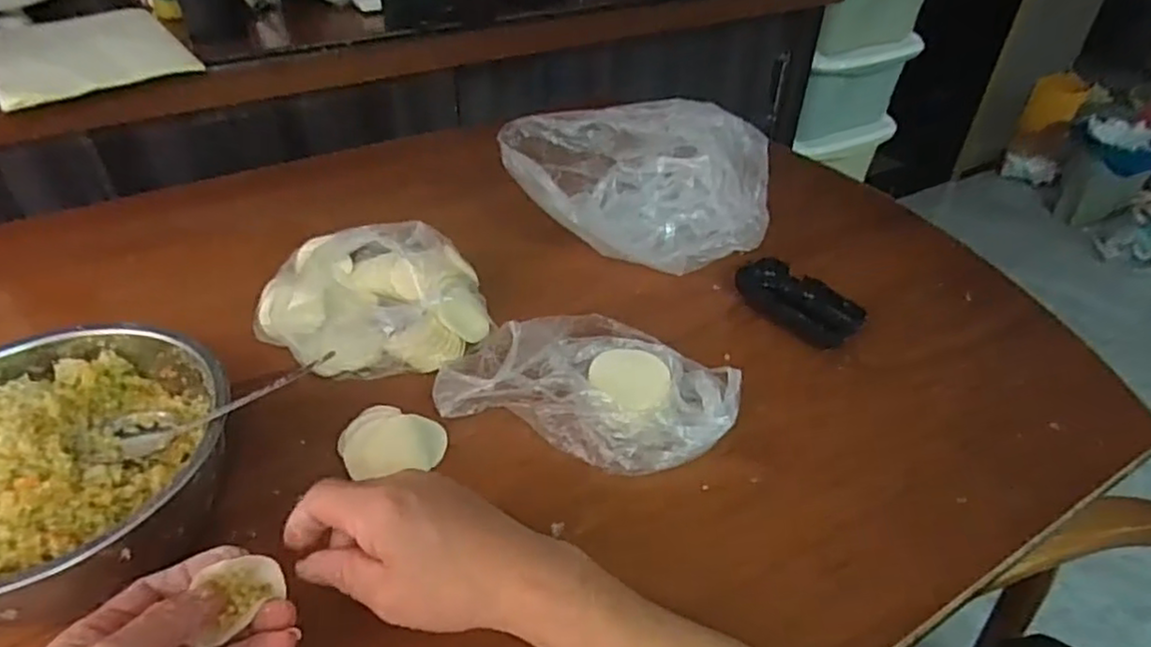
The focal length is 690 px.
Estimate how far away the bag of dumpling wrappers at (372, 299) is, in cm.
54.9
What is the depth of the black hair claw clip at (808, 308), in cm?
59.4
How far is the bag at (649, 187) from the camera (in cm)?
62.5
